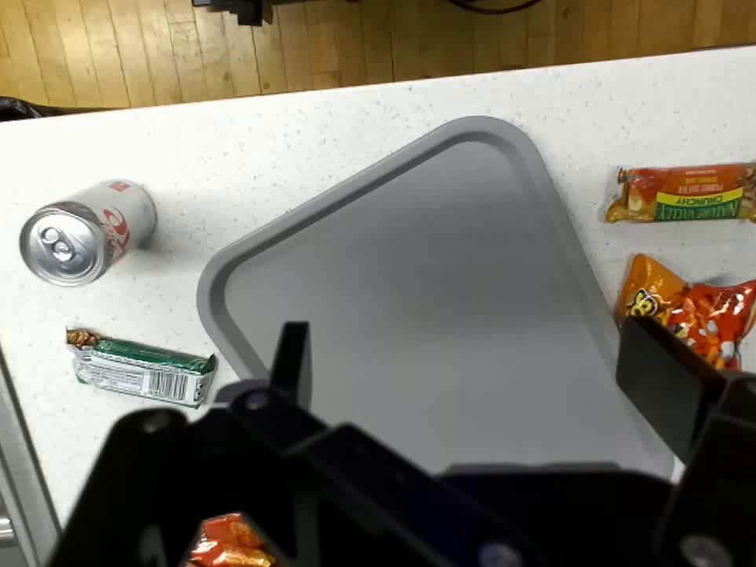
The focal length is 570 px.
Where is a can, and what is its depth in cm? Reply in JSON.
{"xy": [80, 233], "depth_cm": 37.0}
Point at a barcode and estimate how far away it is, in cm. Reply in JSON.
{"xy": [168, 383], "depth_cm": 49.8}
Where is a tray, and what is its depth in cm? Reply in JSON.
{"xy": [427, 264], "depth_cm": 48.4}
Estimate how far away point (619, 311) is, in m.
0.493
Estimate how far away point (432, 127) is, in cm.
44.9
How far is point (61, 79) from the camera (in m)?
1.281
